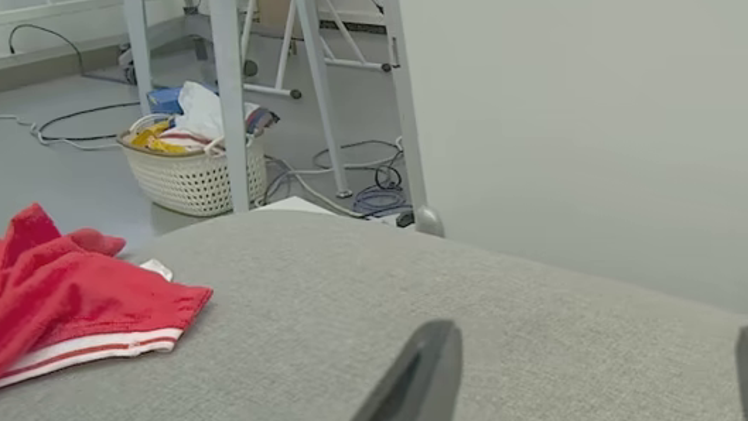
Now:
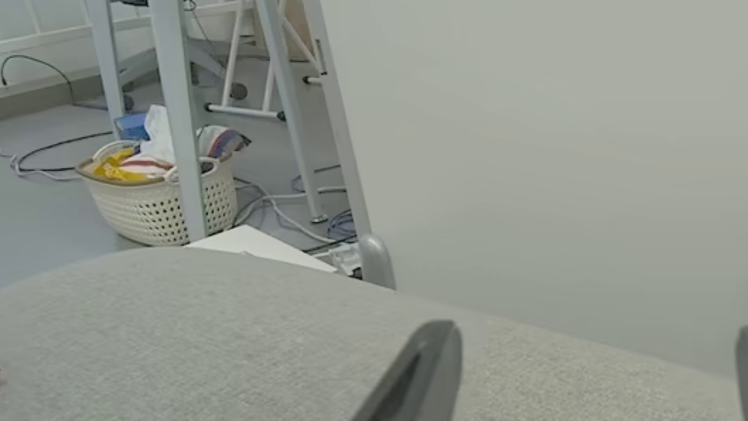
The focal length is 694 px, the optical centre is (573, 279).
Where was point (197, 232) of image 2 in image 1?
[241, 203]
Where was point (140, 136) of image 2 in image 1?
[174, 110]
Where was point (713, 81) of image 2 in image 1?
[741, 90]
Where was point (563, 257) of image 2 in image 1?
[603, 230]
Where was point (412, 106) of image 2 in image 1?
[476, 98]
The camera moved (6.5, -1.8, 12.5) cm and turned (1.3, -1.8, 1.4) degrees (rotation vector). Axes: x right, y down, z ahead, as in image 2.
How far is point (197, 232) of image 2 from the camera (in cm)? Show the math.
Same point in image 1: (241, 203)
Lens distortion: small
Without the rotation = (241, 203) rotated by (-1.3, 1.8, -1.4) degrees = (267, 228)
Parallax in x = 267 - 197 = 70 px
Pixels from centre = 267 - 573 = -306 px
Depth = (focal length × move right - pixels from centre × move ahead) / parallax = (694 × 6.5 - (-306) × 12.5) / 70 = (4511 - (-3825)) / 70 = 8336 / 70 = 119.1 cm
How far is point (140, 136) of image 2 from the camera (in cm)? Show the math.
Same point in image 1: (174, 110)
Lens distortion: small
Without the rotation = (174, 110) rotated by (-1.3, 1.8, -1.4) degrees = (201, 139)
Parallax in x = 201 - 140 = 61 px
Pixels from centre = 201 - 573 = -372 px
Depth = (focal length × move right - pixels from centre × move ahead) / parallax = (694 × 6.5 - (-372) × 12.5) / 61 = (4511 - (-4650)) / 61 = 9161 / 61 = 150.2 cm
